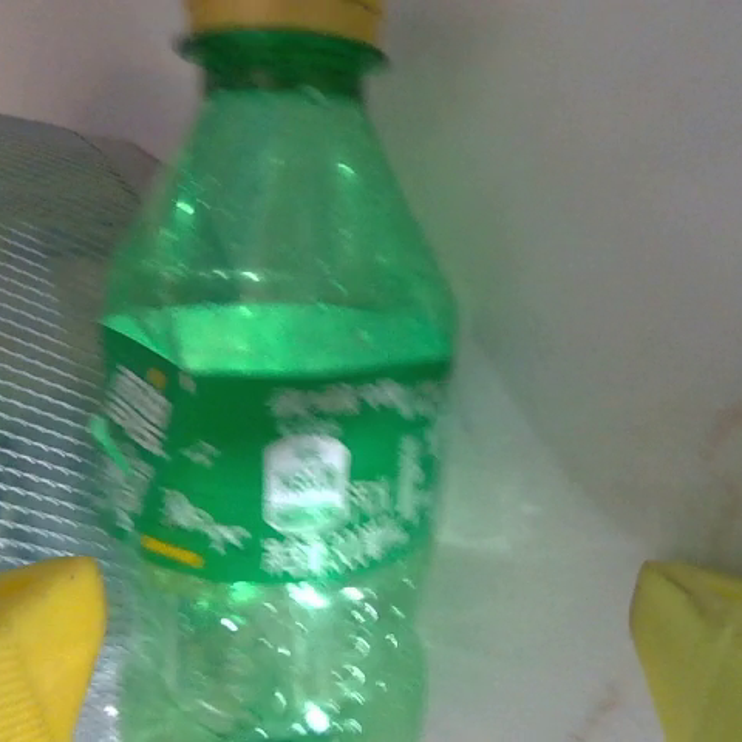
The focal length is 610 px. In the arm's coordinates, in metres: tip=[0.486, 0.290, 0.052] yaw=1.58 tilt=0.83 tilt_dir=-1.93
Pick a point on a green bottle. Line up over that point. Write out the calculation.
Green bottle: at (279, 449)
Going straight down, the gripper lands at: (368, 588)
Error right in the image ≈ -0.001 m
Error up in the image ≈ 0.026 m
Image right, in the arm's axes = (cos(yaw), sin(yaw)) = (cos(1.58), sin(1.58)) = (-0.009, 1.000)
Image up, in the arm's axes = (-sin(yaw), cos(yaw)) = (-1.000, -0.009)
Move = error right × image right + error up × image up = -0.001 × (-0.009, 1.000) + 0.026 × (-1.000, -0.009) = (-0.026, -0.001) m
New position = tip + move = (0.486, 0.290) + (-0.026, -0.001) = (0.460, 0.289) m
Distance to move = √((-0.026)² + (-0.001)²) = 0.026 m
Lined up before moving (within 0.02 m)? 0.026 ≥ 0.02, so no
